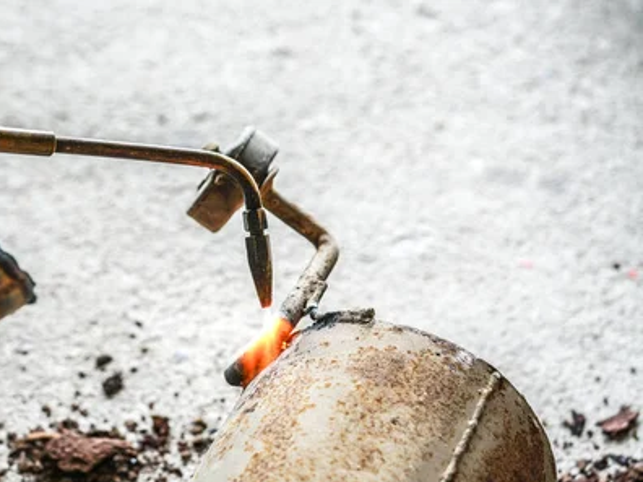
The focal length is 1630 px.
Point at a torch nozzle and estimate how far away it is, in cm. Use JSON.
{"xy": [258, 253], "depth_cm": 104.6}
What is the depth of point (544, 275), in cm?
134.6
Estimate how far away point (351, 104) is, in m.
1.550
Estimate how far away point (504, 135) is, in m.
1.503
